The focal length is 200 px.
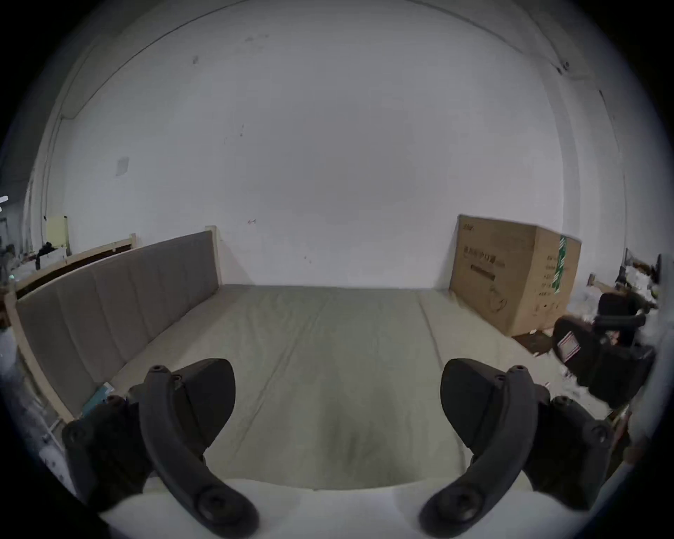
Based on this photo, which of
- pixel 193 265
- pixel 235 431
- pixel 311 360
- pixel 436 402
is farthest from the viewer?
pixel 193 265

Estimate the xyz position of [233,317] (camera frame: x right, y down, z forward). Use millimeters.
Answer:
(-456, 206, 793)

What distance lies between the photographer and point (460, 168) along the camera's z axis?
97.9 cm

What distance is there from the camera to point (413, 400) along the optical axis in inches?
16.64

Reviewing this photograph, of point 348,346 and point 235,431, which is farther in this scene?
point 348,346

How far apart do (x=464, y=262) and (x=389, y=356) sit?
808mm

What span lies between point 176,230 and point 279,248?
2.601ft

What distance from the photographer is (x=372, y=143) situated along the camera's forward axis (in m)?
0.96

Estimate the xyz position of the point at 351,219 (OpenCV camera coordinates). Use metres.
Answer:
(0.077, -0.286, 1.089)

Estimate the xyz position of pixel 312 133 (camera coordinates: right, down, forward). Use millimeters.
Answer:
(-139, -762, 939)

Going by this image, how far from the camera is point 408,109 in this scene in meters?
0.87

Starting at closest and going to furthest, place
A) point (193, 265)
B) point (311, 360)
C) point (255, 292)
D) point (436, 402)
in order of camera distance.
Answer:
point (436, 402)
point (311, 360)
point (193, 265)
point (255, 292)

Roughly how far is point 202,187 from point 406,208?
1260 mm

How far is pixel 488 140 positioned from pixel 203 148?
187.4 cm

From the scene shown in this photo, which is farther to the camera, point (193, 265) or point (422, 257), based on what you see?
point (422, 257)

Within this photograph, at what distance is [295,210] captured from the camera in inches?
42.11

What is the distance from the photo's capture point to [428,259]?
1.16 metres

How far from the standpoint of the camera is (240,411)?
366 millimetres

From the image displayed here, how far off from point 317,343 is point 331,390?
218 millimetres

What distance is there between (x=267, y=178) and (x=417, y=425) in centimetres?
124.6

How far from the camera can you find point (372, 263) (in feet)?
3.82

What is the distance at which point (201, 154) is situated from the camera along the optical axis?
0.94 meters

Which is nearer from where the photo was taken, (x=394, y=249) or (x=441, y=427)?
(x=441, y=427)
